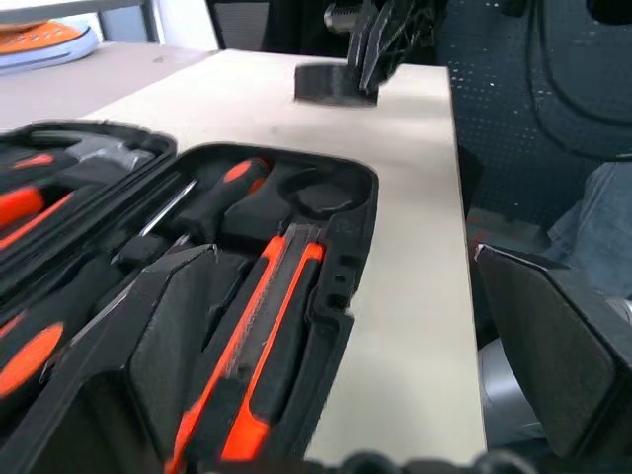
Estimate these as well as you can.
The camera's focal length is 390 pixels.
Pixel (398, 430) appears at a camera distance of 5 inches.
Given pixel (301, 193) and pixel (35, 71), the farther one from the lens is pixel (35, 71).
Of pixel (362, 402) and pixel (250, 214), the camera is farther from pixel (250, 214).
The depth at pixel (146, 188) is 9 inches.
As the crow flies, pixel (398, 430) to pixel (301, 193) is 6 inches.
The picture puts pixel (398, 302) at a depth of 7 inches.
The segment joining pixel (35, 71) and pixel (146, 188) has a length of 18 inches.
